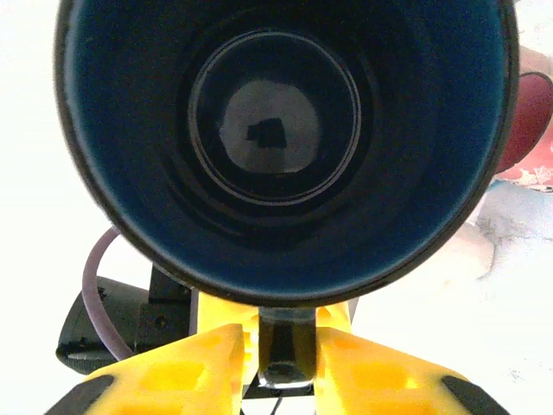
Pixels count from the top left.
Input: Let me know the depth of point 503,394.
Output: around 0.344 meters
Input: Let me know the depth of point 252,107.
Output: around 0.117 meters
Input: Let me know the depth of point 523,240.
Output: around 0.371 meters
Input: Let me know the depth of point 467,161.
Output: around 0.069 meters
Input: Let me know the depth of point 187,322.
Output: around 0.163 meters
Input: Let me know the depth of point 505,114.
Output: around 0.061 meters
